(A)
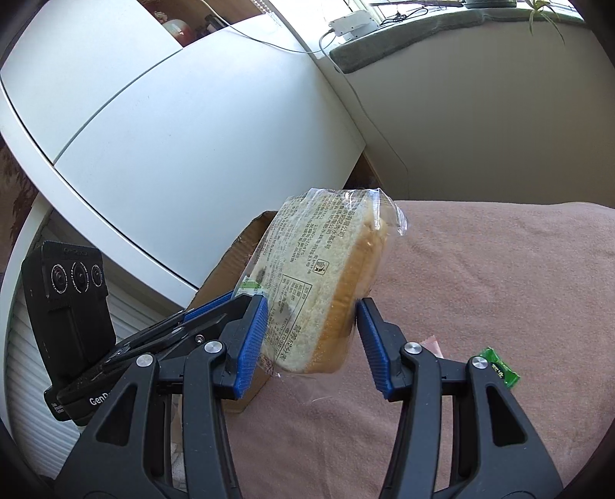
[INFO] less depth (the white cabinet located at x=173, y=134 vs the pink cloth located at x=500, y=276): the pink cloth
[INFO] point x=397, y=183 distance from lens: 74.3 centimeters
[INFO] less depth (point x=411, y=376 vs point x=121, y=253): point x=411, y=376
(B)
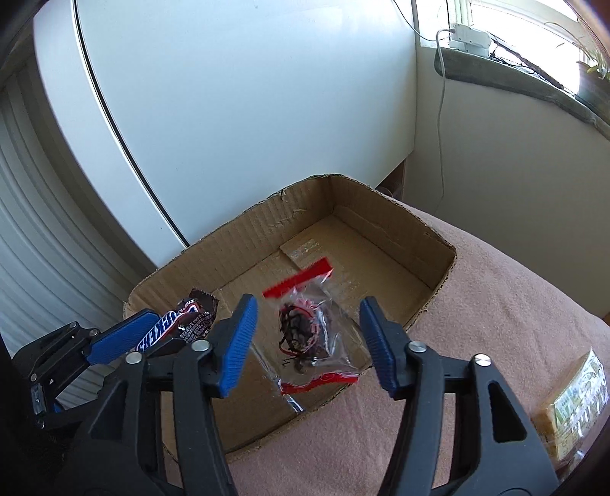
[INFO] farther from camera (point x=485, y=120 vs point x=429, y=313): point x=485, y=120
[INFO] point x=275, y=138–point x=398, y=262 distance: 19.6 centimeters
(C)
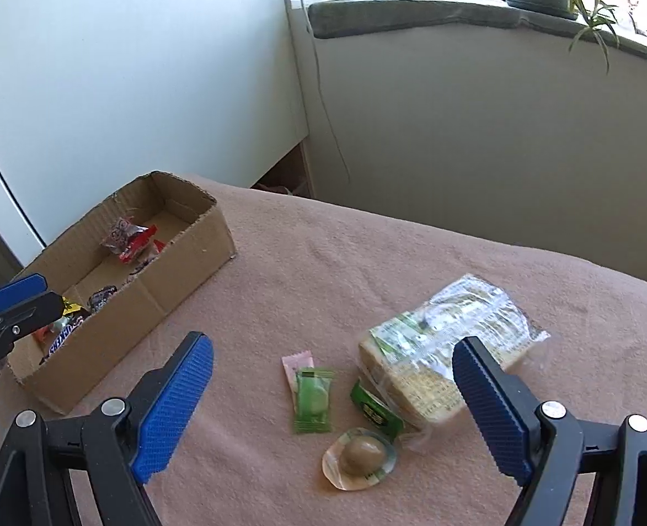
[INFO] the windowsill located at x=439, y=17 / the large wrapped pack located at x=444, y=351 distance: 56.7 centimeters
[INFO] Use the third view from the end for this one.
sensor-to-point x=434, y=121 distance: 48.8 centimeters
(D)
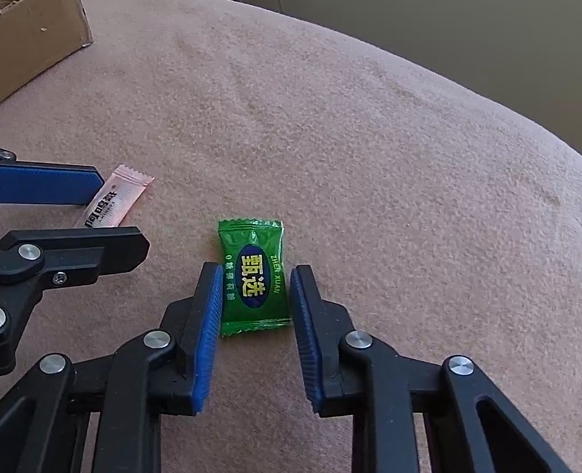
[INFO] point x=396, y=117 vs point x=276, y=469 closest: point x=276, y=469
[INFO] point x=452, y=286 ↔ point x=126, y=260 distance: 12.7 centimeters
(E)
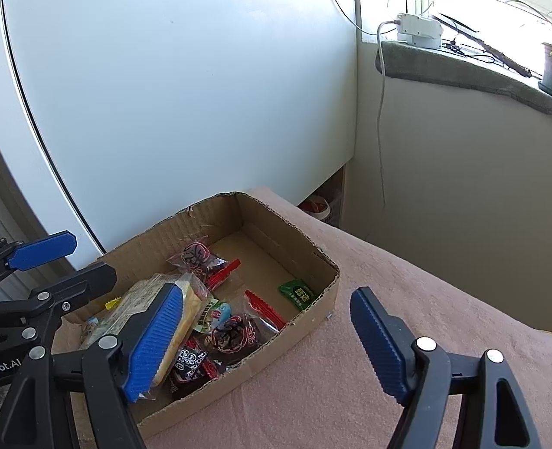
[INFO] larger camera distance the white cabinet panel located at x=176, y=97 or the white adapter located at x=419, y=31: the white adapter
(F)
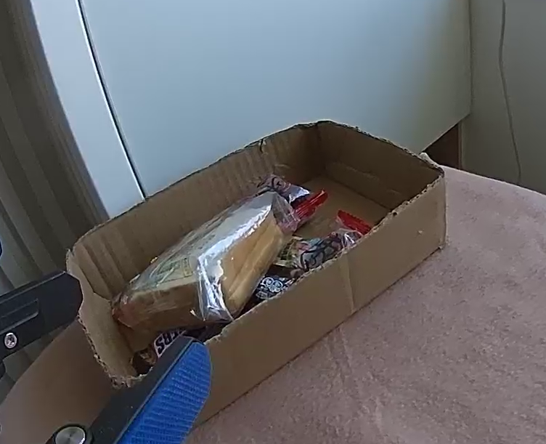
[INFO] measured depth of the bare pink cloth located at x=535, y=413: 19.6 centimeters
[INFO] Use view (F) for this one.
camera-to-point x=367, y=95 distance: 55.9 centimeters
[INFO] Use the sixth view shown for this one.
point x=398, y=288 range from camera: 30.2 centimeters
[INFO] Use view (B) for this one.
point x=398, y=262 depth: 22.3 centimeters
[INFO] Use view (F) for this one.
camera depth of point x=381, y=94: 57.6 centimeters
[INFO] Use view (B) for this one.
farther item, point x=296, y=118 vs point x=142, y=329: point x=296, y=118
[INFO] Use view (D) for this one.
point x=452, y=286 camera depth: 13.0 centimeters
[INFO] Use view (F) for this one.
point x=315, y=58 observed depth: 47.9 centimeters
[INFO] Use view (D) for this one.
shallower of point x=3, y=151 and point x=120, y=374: point x=120, y=374
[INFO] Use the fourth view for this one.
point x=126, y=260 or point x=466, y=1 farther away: point x=466, y=1
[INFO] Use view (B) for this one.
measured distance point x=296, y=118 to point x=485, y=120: 46.2 centimeters
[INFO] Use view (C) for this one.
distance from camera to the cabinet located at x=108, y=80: 33.1 centimeters
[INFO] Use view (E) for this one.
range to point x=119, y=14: 16.1 centimeters
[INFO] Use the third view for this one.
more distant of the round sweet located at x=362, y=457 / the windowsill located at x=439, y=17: the windowsill
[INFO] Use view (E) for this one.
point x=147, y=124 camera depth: 24.8 centimeters
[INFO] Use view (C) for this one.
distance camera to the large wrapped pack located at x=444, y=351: 19.1 centimeters
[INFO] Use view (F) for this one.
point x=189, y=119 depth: 40.0 centimeters
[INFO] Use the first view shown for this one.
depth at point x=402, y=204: 29.6 centimeters
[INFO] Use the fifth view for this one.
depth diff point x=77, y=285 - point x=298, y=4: -20.9 centimeters
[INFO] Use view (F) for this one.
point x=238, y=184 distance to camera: 39.7 centimeters
